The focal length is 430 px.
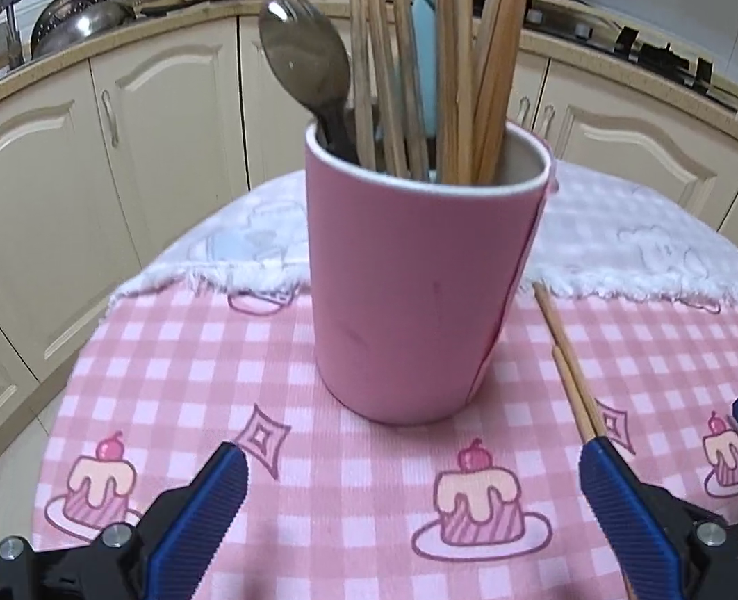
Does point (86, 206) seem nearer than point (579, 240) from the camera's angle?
No

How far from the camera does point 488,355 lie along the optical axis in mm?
165

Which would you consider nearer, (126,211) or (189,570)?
(189,570)

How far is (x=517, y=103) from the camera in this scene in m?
0.702

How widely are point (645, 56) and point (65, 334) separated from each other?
1531 mm

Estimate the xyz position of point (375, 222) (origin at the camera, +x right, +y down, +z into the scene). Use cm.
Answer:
(0.2, -2.0, 11.1)

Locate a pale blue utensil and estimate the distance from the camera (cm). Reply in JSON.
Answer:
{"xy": [426, 42], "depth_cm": 14.6}

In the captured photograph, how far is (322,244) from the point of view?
133mm

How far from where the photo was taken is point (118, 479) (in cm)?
14.6

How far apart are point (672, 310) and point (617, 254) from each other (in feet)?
0.187

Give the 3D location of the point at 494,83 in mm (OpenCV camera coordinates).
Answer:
(45, -83, 143)

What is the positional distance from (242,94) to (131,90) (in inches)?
13.97

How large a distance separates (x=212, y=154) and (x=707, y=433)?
1243 mm

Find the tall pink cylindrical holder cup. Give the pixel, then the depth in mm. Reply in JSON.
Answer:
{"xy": [419, 293], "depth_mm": 124}

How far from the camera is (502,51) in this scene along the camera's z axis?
0.139 m

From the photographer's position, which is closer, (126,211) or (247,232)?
(247,232)

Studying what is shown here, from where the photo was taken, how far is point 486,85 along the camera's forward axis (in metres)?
0.144

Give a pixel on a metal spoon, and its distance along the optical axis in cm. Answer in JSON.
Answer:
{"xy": [304, 56], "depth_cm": 12.0}

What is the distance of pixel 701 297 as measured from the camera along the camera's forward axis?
23.7cm

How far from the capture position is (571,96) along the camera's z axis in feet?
2.073
